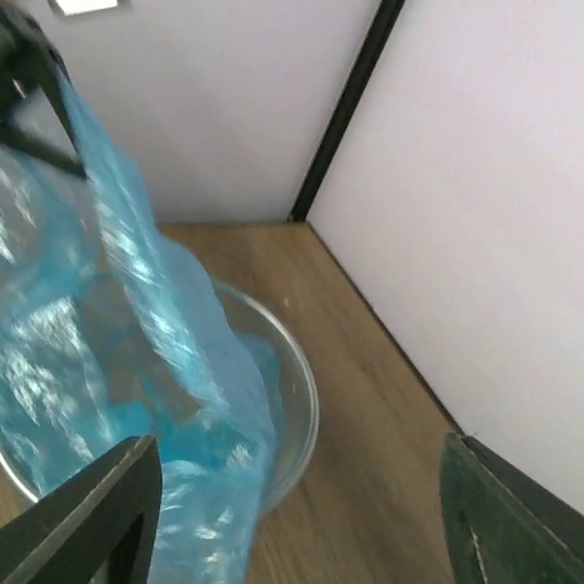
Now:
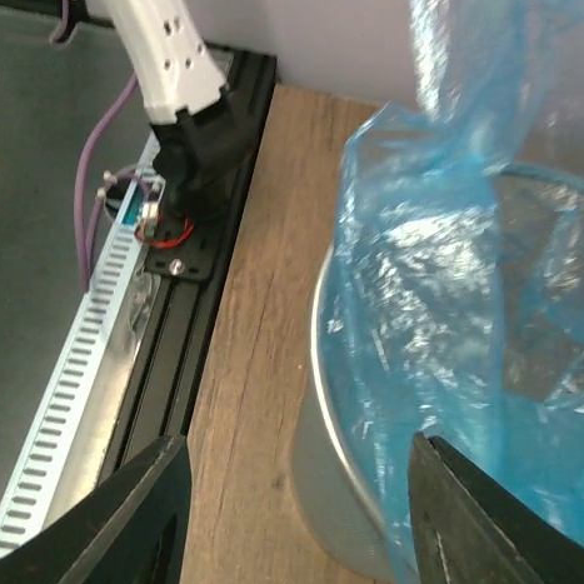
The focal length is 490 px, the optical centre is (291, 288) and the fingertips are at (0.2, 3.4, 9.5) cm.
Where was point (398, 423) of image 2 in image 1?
[55, 449]
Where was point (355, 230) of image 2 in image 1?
out of view
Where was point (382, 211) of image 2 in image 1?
[5, 322]
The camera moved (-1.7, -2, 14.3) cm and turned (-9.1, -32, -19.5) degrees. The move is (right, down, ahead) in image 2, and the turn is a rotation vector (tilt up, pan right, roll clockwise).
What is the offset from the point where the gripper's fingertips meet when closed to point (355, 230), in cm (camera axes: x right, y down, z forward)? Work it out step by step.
Match in image 1: out of view, so can't triangulate
Depth ≈ 19.1 cm
Right of the camera = (x − centre x) × depth ÷ focal length = (355 − 291) × 19.1 ÷ 490 = 2.5 cm
Down from the camera = (y − centre y) × depth ÷ focal length = (230 − 288) × 19.1 ÷ 490 = -2.3 cm
From the fingertips = (right, down, depth) − fingertips = (2.5, -2.3, 19.1) − (0.2, 3.4, 9.5) = (2.3, -5.7, 9.6) cm
Is that point where the fingertips would close? no
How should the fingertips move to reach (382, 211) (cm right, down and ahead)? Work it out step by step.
Match in image 1: (5, 322)
Lens distortion: too large to triangulate
Depth ≈ 19.1 cm
Right of the camera = (x − centre x) × depth ÷ focal length = (382 − 291) × 19.1 ÷ 490 = 3.5 cm
Down from the camera = (y − centre y) × depth ÷ focal length = (211 − 288) × 19.1 ÷ 490 = -3.0 cm
From the fingertips = (right, down, depth) − fingertips = (3.5, -3.0, 19.1) − (0.2, 3.4, 9.5) = (3.3, -6.4, 9.6) cm
Is that point where the fingertips would close? no
